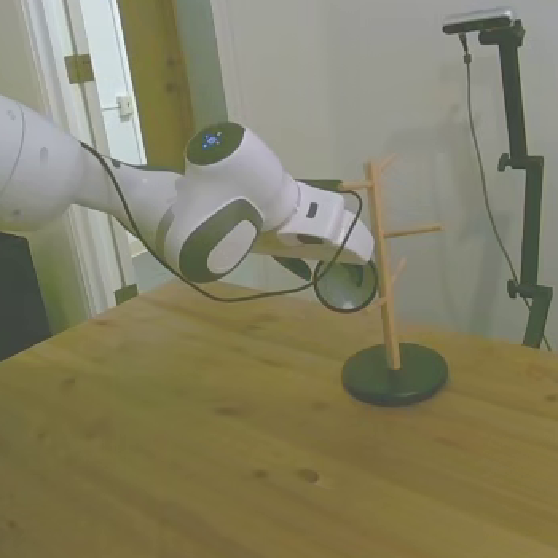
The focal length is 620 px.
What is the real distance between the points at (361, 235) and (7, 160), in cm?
43.8
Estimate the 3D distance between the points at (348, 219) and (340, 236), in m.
0.03
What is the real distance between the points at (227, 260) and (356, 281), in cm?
26.3
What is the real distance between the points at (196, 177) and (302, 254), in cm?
23.1
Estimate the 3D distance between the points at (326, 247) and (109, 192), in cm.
27.9
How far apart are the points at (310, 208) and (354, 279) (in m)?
0.18
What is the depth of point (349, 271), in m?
0.86
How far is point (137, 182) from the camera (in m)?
0.73
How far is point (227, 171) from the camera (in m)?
0.67
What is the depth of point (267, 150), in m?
0.70
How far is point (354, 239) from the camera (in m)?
0.77
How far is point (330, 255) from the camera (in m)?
0.82
